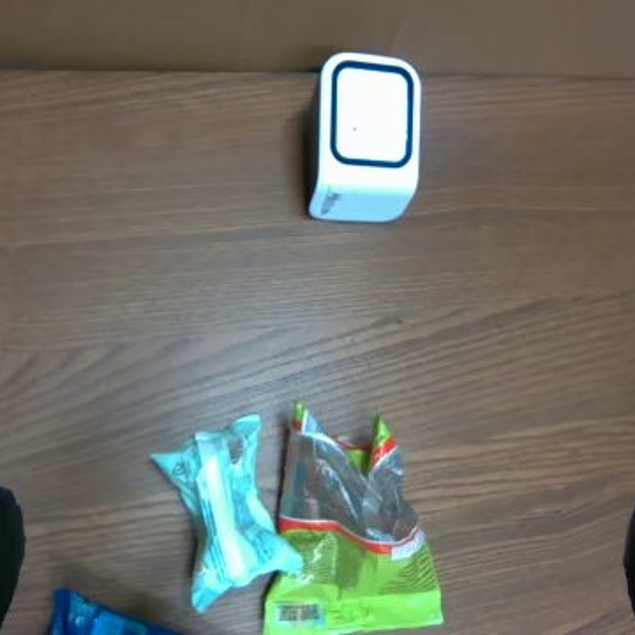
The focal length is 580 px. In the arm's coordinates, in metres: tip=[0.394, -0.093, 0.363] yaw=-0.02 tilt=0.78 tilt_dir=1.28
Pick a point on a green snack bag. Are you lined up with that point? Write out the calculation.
Green snack bag: at (362, 588)
Going straight down, the gripper lands at: (192, 497)
Gap right in the image: about 0.129 m
Gap up in the image: about -0.064 m
Image right, in the arm's axes = (cos(yaw), sin(yaw)) = (cos(-0.02), sin(-0.02)) = (1.000, -0.020)
Image up, in the arm's axes = (-sin(yaw), cos(yaw)) = (0.020, 1.000)
Move = gap right * image right + gap up * image up = 0.129 * (1.000, -0.020) + (-0.064) * (0.020, 1.000) = (0.128, -0.067) m
New position = tip + move = (0.394, -0.093) + (0.128, -0.067) = (0.522, -0.160) m
Distance to move = sqrt(0.128^2 + (-0.067)^2) = 0.144 m
Lined up (within 0.02 m)? 0.144 >= 0.02, so no
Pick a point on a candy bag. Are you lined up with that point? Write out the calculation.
Candy bag: at (210, 468)
Going straight down, the gripper lands at: (192, 497)
Gap right in the image: about 0.011 m
Gap up in the image: about 0.020 m
Image right, in the arm's axes = (cos(yaw), sin(yaw)) = (cos(-0.02), sin(-0.02)) = (1.000, -0.020)
Image up, in the arm's axes = (-sin(yaw), cos(yaw)) = (0.020, 1.000)
Move = gap right * image right + gap up * image up = 0.011 * (1.000, -0.020) + 0.020 * (0.020, 1.000) = (0.011, 0.020) m
New position = tip + move = (0.394, -0.093) + (0.011, 0.020) = (0.405, -0.073) m
Distance to move = sqrt(0.011^2 + 0.020^2) = 0.023 m
Lined up (within 0.02 m)? 0.023 >= 0.02, so no
